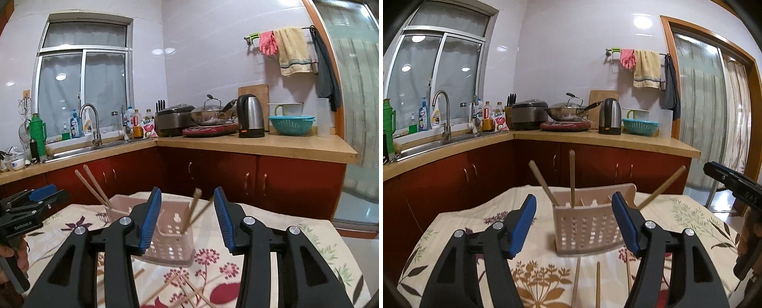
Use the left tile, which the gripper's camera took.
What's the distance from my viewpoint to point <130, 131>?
136.9cm

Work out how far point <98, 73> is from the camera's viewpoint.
134.6cm

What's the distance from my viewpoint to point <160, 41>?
160.9cm

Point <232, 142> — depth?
68.4cm

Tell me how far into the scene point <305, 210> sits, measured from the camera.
46.2cm

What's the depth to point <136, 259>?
29.8cm

